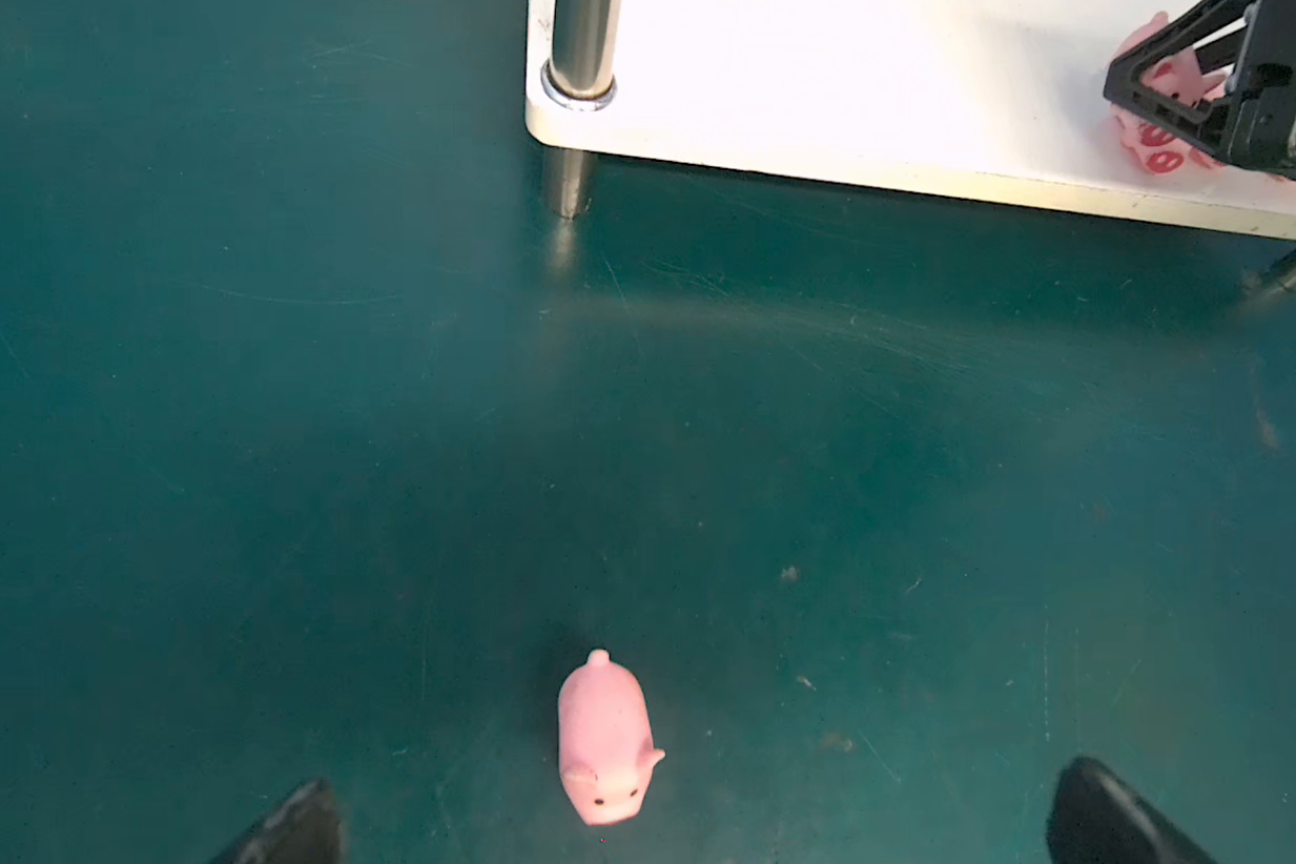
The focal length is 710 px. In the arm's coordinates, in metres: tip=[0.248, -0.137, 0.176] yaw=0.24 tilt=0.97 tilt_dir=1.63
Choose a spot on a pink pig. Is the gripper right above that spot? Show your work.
Pink pig: at (612, 754)
Where the gripper would land: (564, 792)
Offset right in the picture: about 0.013 m
Offset up in the picture: about 0.010 m
Picture right, in the arm's axes = (cos(yaw), sin(yaw)) = (cos(0.24), sin(0.24)) = (0.971, 0.238)
Picture up, in the arm's axes = (-sin(yaw), cos(yaw)) = (-0.238, 0.971)
Move = offset right * picture right + offset up * picture up = 0.013 * (0.971, 0.238) + 0.010 * (-0.238, 0.971) = (0.010, 0.013) m
Target = tip + move = (0.248, -0.137) + (0.010, 0.013) = (0.258, -0.124) m
Distance to move = sqrt(0.010^2 + 0.013^2) = 0.016 m
Lined up (within 0.02 m)? 0.016 < 0.02, so yes
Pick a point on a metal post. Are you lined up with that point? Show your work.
Metal post: at (583, 53)
Where the gripper would land: (564, 792)
Offset right in the picture: about -0.019 m (measured parallel to the ground, though from here the point appears right of the landing spot)
Offset up in the picture: about 0.223 m
Picture right, in the arm's axes = (cos(yaw), sin(yaw)) = (cos(0.24), sin(0.24)) = (0.971, 0.238)
Picture up, in the arm's axes = (-sin(yaw), cos(yaw)) = (-0.238, 0.971)
Move = offset right * picture right + offset up * picture up = -0.019 * (0.971, 0.238) + 0.223 * (-0.238, 0.971) = (-0.072, 0.212) m
Target = tip + move = (0.248, -0.137) + (-0.072, 0.212) = (0.176, 0.075) m
Distance to move = sqrt((-0.072)^2 + 0.212^2) = 0.224 m
Lined up (within 0.02 m)? 0.224 >= 0.02, so no
